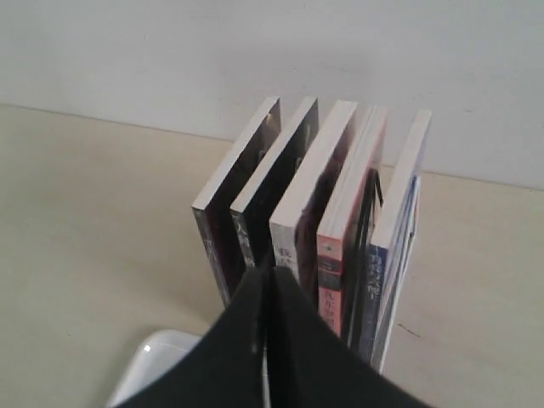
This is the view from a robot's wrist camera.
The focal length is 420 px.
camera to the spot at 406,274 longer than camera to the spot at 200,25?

Nope.

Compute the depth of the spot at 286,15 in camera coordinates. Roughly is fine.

About 503 millimeters.

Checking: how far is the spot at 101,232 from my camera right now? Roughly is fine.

About 587 millimeters.

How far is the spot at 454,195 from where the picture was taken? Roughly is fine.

About 546 millimeters.

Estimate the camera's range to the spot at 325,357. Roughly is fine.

About 74 millimeters.

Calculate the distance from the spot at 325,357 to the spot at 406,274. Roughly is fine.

About 430 millimeters.

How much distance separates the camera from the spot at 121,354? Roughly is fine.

About 454 millimeters.

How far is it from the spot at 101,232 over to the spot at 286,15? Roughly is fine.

About 379 millimeters.

